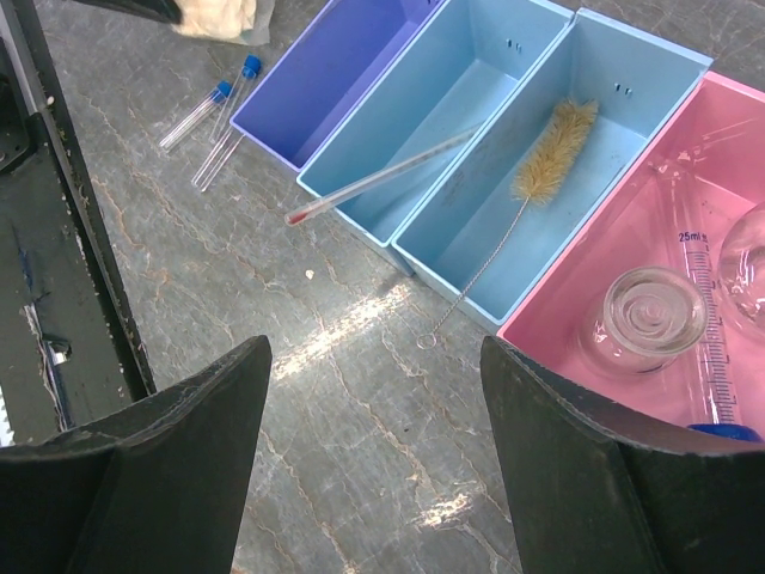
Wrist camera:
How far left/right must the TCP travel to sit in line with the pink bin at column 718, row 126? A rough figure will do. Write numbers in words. Right: eighteen centimetres.
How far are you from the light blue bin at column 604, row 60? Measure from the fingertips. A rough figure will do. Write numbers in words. Twenty-three centimetres.
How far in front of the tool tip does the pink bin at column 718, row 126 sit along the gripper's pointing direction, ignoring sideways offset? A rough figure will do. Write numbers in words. Fourteen centimetres.
